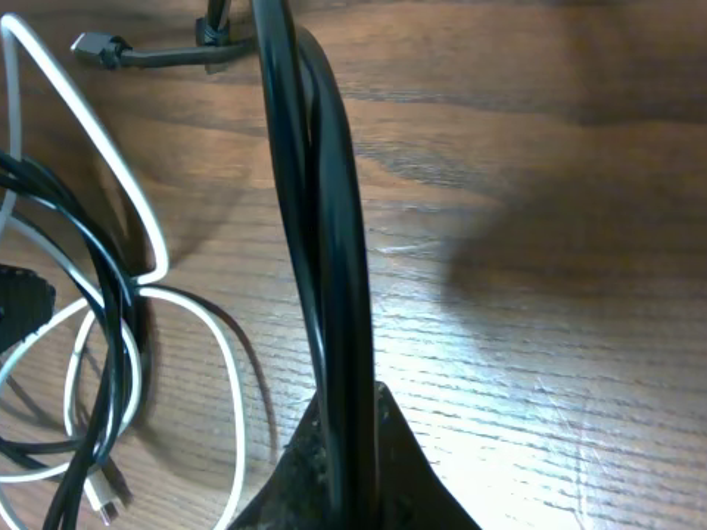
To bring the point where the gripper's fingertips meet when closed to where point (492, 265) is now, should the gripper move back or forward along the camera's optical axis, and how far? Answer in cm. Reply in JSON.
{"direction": "forward", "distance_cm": 2.7}

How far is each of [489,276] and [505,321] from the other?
0.012 metres

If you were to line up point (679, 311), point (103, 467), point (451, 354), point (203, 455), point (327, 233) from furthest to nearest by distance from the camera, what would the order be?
point (103, 467), point (203, 455), point (451, 354), point (679, 311), point (327, 233)

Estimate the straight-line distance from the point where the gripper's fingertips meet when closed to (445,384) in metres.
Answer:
0.045

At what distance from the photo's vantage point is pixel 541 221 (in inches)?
4.58

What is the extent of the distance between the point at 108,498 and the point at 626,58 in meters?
0.223

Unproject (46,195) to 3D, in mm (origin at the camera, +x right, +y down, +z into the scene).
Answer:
(-110, -25, 168)

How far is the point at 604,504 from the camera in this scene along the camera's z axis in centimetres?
11.9

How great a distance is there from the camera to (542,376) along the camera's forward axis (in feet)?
0.396

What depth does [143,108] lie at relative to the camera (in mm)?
156

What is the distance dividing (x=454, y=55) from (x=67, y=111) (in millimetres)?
139

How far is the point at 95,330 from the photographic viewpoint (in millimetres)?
179

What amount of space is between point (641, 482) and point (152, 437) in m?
0.156

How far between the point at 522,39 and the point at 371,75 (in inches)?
1.48

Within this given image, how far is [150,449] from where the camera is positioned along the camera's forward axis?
0.176m

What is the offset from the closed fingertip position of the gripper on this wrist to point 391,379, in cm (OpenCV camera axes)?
(1.3, -0.2, 4.1)

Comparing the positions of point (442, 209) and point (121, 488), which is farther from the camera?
point (121, 488)

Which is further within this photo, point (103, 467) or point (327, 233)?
point (103, 467)

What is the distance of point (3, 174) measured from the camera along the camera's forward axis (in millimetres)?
177

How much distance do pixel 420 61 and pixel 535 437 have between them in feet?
0.330

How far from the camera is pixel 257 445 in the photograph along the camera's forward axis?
0.157 meters

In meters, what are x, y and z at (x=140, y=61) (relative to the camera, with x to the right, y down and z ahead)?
(-0.070, -0.067, 0.153)

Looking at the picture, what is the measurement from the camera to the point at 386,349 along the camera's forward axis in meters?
0.135

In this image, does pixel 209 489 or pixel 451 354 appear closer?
pixel 451 354

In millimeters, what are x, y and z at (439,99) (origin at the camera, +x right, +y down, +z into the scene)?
(22, -42, 121)

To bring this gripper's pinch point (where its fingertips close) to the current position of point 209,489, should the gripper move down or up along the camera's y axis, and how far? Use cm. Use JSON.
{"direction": "down", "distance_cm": 4.5}

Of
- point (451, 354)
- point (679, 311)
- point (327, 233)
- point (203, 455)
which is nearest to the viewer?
point (327, 233)
